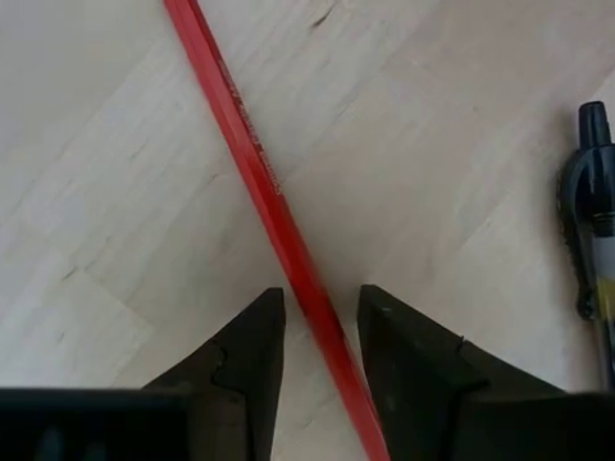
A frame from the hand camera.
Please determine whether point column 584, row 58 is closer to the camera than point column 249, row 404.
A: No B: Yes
A: No
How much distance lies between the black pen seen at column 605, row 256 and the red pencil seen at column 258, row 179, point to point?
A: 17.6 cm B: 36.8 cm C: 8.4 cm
C: 8.4 cm
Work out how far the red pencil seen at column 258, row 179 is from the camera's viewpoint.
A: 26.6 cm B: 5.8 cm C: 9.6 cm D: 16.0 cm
C: 9.6 cm
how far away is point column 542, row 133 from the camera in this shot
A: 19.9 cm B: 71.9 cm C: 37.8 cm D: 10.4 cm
D: 10.4 cm
